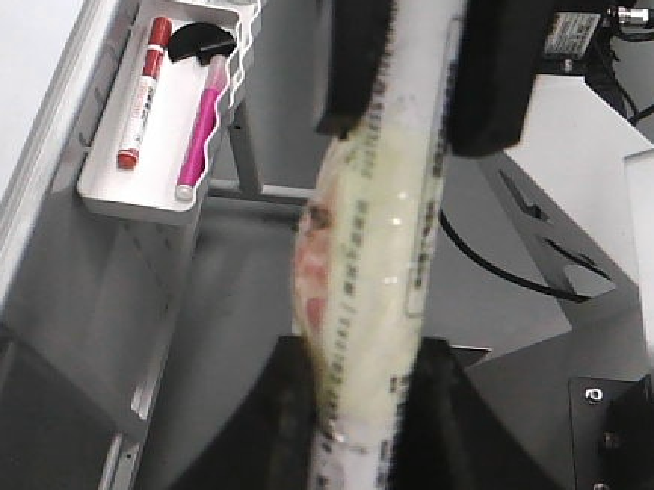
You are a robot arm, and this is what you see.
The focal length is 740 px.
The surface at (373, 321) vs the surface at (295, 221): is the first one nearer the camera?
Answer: yes
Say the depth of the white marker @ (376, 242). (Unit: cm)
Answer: roughly 9.5 centimeters
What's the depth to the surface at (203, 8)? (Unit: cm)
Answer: roughly 62.3 centimeters
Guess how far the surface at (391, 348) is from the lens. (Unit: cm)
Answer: roughly 9.8 centimeters
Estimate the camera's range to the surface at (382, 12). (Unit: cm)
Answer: roughly 9.0 centimeters
